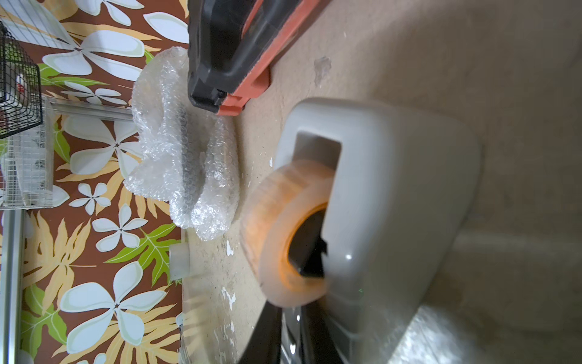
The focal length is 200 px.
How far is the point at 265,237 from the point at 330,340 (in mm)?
37

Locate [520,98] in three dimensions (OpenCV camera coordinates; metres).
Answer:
(0.070, -0.023, 0.062)

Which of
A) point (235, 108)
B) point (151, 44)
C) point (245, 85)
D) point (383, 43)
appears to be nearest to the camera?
point (383, 43)

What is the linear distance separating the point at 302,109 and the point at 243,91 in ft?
0.42

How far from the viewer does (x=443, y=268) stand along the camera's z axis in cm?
7.9

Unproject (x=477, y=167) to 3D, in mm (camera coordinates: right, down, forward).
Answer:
(63, -4, 67)

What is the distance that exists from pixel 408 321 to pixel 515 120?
0.08 metres

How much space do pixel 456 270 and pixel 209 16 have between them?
0.21 m

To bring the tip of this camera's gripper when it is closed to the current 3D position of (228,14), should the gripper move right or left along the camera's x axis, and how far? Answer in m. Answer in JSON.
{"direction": "left", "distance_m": 0.047}

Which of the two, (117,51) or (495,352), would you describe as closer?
(495,352)

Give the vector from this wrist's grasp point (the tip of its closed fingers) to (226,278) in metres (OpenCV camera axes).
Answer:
(-0.093, 0.083, 0.207)

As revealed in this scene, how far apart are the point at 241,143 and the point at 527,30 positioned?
23.1 centimetres

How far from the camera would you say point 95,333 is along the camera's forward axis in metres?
0.64

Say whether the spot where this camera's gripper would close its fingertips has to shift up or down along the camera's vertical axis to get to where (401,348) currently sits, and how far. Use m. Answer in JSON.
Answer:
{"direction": "down", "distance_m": 0.020}

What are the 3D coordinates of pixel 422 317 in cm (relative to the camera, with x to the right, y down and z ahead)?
(5.6, 5.3, 8.5)

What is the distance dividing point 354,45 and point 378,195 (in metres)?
0.10

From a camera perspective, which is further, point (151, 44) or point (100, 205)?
point (100, 205)

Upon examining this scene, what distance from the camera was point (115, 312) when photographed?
673 mm

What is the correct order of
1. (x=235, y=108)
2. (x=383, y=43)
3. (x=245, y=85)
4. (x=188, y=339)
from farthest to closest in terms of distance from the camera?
(x=188, y=339) → (x=235, y=108) → (x=245, y=85) → (x=383, y=43)

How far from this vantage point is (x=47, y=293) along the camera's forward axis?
59.3 centimetres

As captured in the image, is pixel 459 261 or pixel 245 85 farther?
pixel 245 85

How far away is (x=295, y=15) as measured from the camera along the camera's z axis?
0.11 meters

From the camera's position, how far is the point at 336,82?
0.12 m

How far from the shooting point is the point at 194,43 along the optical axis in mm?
189

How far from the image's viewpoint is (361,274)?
0.186 ft

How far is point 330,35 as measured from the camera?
0.13m

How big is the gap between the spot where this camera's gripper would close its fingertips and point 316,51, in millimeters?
141
